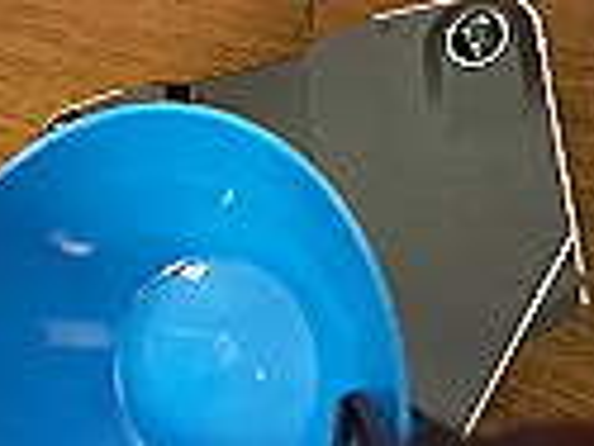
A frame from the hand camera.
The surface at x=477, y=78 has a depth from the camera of 40.0 cm.
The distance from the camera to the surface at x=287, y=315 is 17.7 cm.
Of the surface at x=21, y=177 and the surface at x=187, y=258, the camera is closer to the surface at x=21, y=177.
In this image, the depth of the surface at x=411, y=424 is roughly 9.8 cm.
